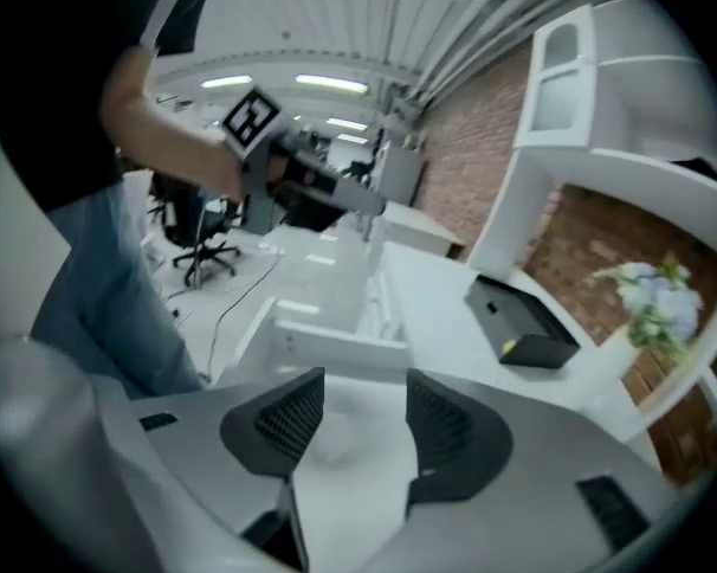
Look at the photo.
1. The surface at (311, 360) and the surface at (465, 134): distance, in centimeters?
204.4 centimeters
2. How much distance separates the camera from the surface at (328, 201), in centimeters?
16.5 centimeters
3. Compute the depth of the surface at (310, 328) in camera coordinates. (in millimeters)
289 millimeters
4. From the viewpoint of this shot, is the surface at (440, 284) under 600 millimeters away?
yes
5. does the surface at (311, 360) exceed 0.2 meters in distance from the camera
yes
